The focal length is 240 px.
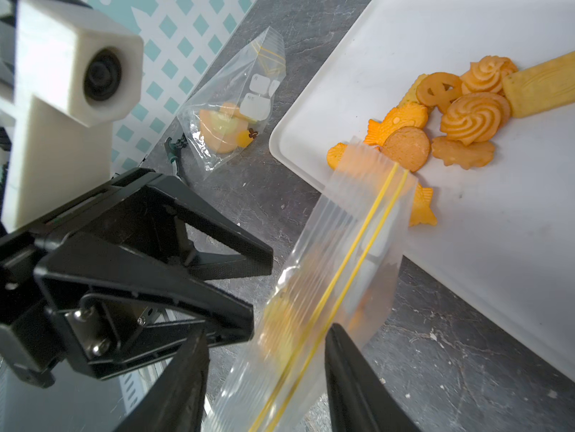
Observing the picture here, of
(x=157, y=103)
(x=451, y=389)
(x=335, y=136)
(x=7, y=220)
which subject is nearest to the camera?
(x=7, y=220)

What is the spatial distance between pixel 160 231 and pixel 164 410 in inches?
3.94

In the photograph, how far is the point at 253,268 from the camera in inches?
5.70

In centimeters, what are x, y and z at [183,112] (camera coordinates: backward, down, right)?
(-37.5, -15.8, -17.2)

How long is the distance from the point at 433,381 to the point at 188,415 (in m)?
0.197

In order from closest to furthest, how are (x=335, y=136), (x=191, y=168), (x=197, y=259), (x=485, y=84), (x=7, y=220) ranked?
1. (x=7, y=220)
2. (x=197, y=259)
3. (x=485, y=84)
4. (x=335, y=136)
5. (x=191, y=168)

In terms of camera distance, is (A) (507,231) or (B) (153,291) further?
(A) (507,231)

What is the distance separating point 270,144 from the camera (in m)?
0.342

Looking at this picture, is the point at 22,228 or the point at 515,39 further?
the point at 515,39

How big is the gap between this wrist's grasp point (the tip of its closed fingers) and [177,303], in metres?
0.040

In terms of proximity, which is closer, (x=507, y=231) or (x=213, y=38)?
(x=507, y=231)

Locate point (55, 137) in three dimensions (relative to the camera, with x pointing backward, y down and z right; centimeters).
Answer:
(-8.6, -2.9, -9.2)

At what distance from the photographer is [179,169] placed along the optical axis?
44.8 cm

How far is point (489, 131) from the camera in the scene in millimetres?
220

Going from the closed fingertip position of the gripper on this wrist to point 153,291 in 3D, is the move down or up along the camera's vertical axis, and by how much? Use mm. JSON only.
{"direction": "up", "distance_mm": 20}

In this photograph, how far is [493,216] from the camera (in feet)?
0.713

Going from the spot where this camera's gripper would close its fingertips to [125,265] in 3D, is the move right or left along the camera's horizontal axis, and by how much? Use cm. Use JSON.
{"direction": "left", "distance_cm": 5.6}

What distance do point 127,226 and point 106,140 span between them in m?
0.042

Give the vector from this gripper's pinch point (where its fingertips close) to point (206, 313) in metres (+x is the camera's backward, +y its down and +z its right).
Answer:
(-0.007, -0.009, -0.026)

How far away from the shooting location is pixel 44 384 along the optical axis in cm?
9.6

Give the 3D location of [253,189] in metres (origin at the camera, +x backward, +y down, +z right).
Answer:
(-0.347, -0.036, -0.051)

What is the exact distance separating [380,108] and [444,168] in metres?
0.099

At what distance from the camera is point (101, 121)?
0.279ft

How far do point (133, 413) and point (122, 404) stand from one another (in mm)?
385

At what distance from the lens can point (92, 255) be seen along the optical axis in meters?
0.088

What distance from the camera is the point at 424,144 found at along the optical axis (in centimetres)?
24.3

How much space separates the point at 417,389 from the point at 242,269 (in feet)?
0.561
